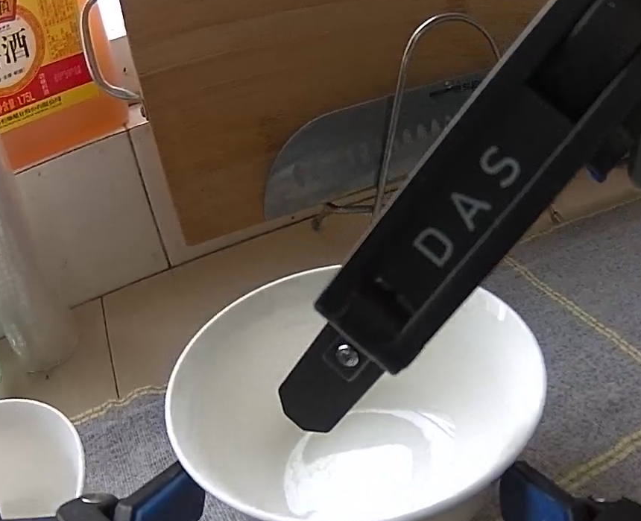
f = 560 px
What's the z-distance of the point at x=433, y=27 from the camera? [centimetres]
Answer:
It's roughly 32.1 centimetres from the lens.
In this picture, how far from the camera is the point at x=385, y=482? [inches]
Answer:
Approximately 5.9 inches.
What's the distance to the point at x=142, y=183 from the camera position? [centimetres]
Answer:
Looks like 36.6 centimetres.
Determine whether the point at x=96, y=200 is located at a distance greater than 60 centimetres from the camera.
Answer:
No
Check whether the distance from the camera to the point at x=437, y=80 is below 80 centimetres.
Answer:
Yes
